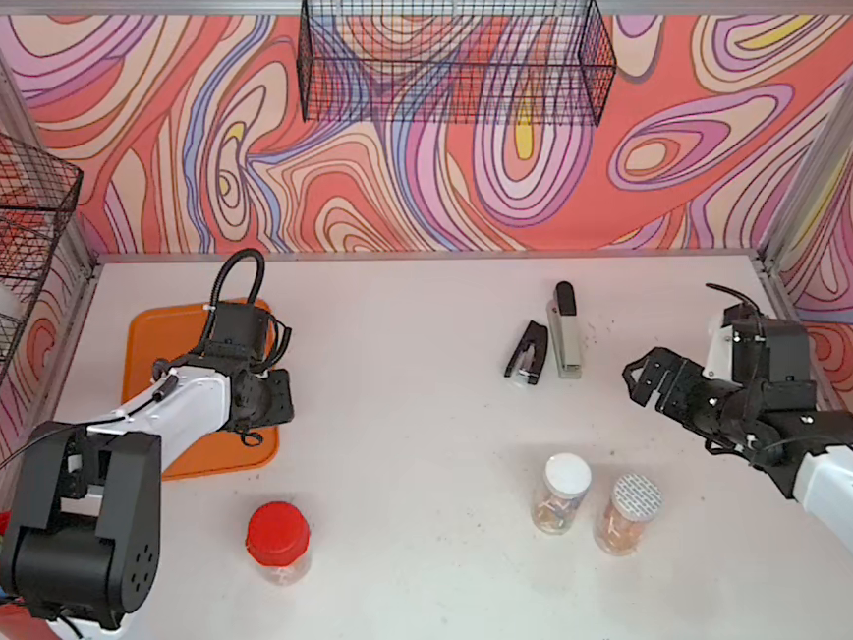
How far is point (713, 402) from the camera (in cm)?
72.7
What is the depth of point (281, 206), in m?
1.193
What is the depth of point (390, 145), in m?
1.112
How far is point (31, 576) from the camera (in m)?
0.494
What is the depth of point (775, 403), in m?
0.650
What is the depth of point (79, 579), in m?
0.490
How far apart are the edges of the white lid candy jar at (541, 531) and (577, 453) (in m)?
0.122
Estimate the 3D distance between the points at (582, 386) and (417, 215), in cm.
39.5
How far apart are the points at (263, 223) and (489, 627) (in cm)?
72.4
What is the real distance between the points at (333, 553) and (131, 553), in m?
0.442
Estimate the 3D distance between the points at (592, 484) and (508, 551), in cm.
14.8
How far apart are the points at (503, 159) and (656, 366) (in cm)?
48.3
